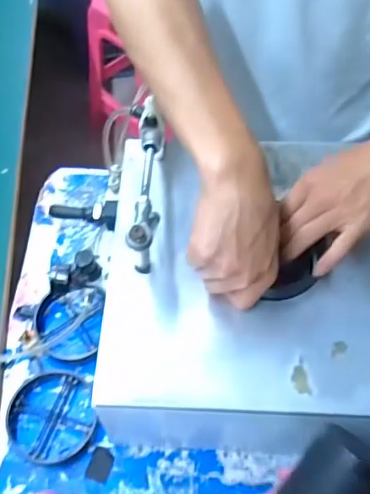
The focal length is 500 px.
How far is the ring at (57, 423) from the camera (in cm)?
54.9
